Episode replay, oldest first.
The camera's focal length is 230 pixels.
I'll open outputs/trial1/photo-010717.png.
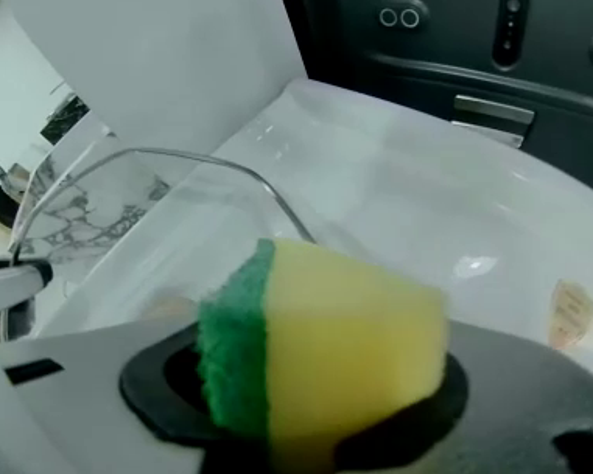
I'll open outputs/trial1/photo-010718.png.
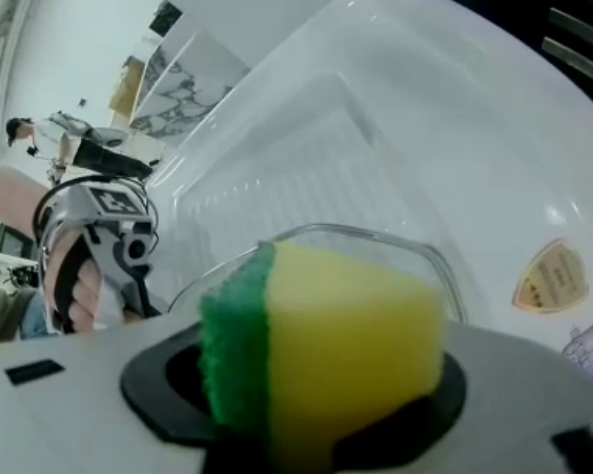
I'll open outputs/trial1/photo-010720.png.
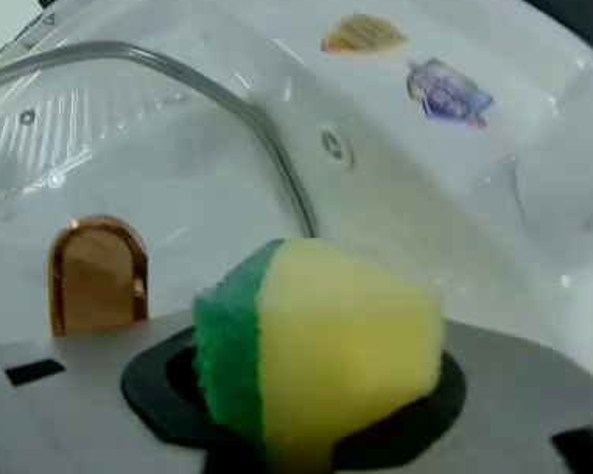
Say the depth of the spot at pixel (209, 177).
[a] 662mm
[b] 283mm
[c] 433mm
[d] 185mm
[d]
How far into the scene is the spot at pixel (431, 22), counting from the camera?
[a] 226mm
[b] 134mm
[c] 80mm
[c]
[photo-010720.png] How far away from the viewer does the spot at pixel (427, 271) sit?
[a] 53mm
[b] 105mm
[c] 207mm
[b]
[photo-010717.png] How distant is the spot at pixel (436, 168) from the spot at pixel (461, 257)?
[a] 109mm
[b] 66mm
[b]
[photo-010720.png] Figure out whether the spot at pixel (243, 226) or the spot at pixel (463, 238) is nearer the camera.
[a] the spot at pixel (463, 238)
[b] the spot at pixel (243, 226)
[a]
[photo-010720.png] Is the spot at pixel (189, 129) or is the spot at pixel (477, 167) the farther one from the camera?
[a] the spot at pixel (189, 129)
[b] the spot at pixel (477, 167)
[a]
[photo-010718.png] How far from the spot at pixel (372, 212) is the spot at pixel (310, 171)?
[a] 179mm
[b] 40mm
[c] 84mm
[c]
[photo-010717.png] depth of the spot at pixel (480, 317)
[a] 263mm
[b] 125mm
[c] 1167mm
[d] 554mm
[b]
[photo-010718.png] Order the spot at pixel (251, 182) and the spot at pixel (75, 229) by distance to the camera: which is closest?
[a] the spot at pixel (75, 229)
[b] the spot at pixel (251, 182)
[a]
